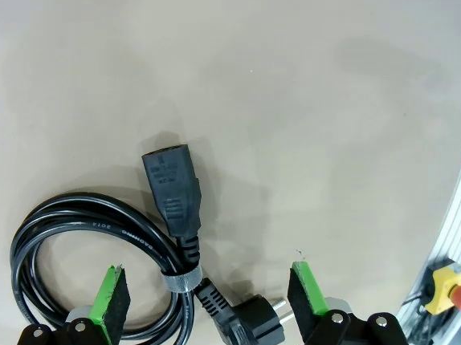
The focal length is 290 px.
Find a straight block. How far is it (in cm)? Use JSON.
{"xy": [171, 193], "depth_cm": 13.7}
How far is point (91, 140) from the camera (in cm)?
14.2
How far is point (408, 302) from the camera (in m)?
0.438
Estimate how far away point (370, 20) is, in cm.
12.7
